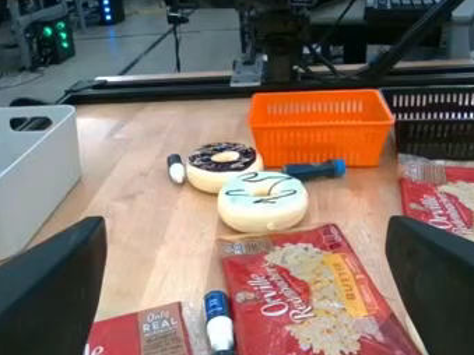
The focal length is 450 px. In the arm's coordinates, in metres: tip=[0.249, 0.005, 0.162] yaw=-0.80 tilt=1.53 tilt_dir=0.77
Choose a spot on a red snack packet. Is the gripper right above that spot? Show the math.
Red snack packet: at (466, 197)
Going straight down, the gripper lands: below the image
Offset right in the image ≈ 0.211 m
Offset up in the image ≈ 0.260 m
Image right, in the arm's axes = (cos(yaw), sin(yaw)) = (cos(-0.80), sin(-0.80)) = (0.697, -0.717)
Image up, in the arm's axes = (-sin(yaw), cos(yaw)) = (0.717, 0.697)
Move = offset right × image right + offset up × image up = 0.211 × (0.697, -0.717) + 0.260 × (0.717, 0.697) = (0.333, 0.030) m
Goal = tip + move = (0.249, 0.005) + (0.333, 0.030) = (0.582, 0.035) m
Distance to move = √(0.333² + 0.030²) = 0.334 m
Lined up (within 0.02 m)? 0.334 ≥ 0.02, so no
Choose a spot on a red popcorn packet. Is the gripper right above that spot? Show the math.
Red popcorn packet: at (326, 345)
Going straight down, the gripper lands: below the image
Offset right in the image ≈ 0.049 m
Offset up in the image ≈ 0.110 m
Image right, in the arm's axes = (cos(yaw), sin(yaw)) = (cos(-0.80), sin(-0.80)) = (0.697, -0.717)
Image up, in the arm's axes = (-sin(yaw), cos(yaw)) = (0.717, 0.697)
Move = offset right × image right + offset up × image up = 0.049 × (0.697, -0.717) + 0.110 × (0.717, 0.697) = (0.113, 0.042) m
Goal = tip + move = (0.249, 0.005) + (0.113, 0.042) = (0.362, 0.047) m
Distance to move = √(0.113² + 0.042²) = 0.121 m
Lined up (within 0.02 m)? 0.121 ≥ 0.02, so no
